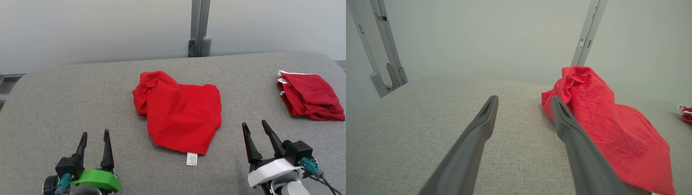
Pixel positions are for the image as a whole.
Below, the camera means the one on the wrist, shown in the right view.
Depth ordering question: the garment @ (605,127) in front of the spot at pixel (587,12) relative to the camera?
yes
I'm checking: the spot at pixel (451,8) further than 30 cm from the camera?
yes
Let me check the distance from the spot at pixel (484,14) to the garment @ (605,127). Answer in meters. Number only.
0.647
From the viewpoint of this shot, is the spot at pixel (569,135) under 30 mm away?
no
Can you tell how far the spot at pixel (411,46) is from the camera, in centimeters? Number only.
68.1
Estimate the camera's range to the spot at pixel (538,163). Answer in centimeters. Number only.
20.4
